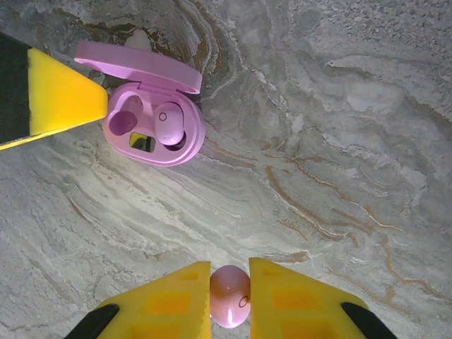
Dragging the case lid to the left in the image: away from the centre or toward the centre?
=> away from the centre
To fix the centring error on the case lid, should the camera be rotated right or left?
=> left
